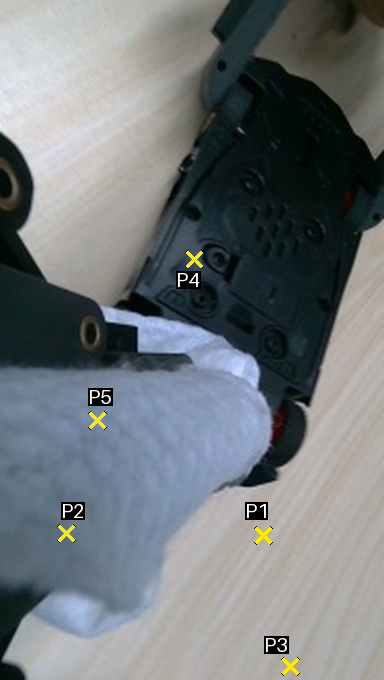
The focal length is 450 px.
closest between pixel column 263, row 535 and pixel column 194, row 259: Pixel column 194, row 259.
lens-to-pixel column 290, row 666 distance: 18.3 centimetres.
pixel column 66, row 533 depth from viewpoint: 6.2 centimetres.
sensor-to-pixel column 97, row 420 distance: 6.6 centimetres.
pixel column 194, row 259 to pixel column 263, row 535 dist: 11.5 centimetres.
